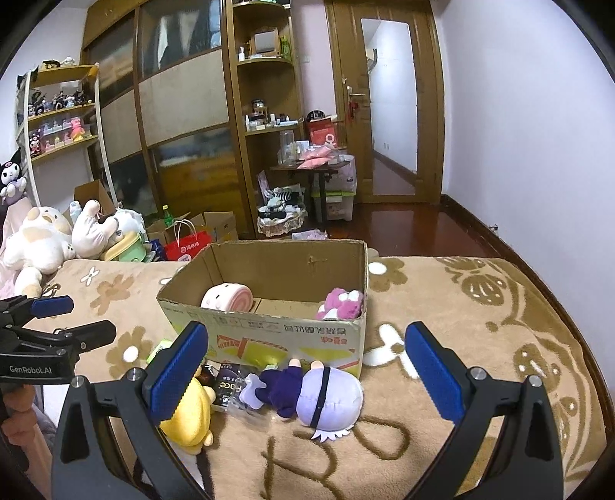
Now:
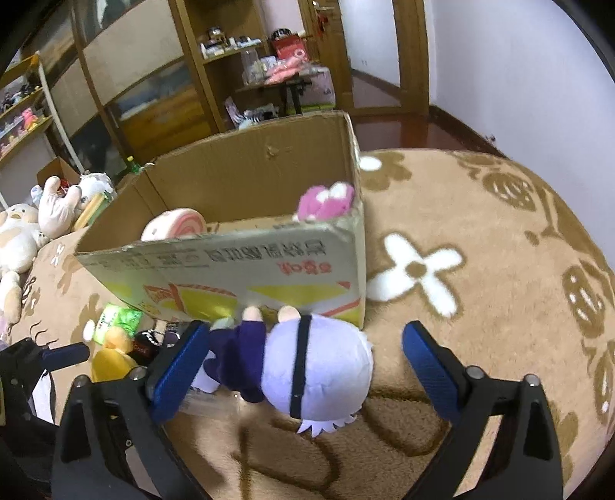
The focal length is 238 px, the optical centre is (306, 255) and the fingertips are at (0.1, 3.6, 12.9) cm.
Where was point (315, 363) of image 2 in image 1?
[331, 391]
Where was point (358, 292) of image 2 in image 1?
[358, 357]
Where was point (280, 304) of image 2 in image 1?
[313, 359]
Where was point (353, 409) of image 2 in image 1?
[348, 426]
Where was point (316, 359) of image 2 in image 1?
[332, 390]
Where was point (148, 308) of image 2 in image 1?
[210, 351]
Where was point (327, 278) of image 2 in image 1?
[343, 347]
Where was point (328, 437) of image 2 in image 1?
[330, 443]
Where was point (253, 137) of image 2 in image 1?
[301, 247]
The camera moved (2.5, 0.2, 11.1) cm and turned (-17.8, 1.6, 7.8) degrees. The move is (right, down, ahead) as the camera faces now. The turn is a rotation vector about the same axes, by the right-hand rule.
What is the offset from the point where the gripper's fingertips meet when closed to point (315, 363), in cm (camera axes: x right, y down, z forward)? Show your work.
Same point in image 1: (331, 391)
Lens distortion: too large to triangulate
Depth ≈ 11.1 cm
Right of the camera ≈ 0.5 cm
Down from the camera ≈ 5.4 cm
Offset = (right, down, depth) − fingertips = (0.5, 5.4, 11.1) − (0.1, 3.6, 12.9) = (0.4, 1.8, -1.8) cm
Is that point where the fingertips would close? maybe
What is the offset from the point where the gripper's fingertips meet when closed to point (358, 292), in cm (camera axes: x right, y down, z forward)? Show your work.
Same point in image 1: (358, 357)
Lens distortion: too large to triangulate
Depth ≈ 12.1 cm
Right of the camera = (x − centre x) × depth ÷ focal length = (358 − 306) × 12.1 ÷ 238 = 2.6 cm
Down from the camera = (y − centre y) × depth ÷ focal length = (292 − 255) × 12.1 ÷ 238 = 1.9 cm
Offset = (right, down, depth) − fingertips = (2.6, 1.9, 12.1) − (0.1, 3.6, 12.9) = (2.5, -1.7, -0.8) cm
Is that point where the fingertips would close? no
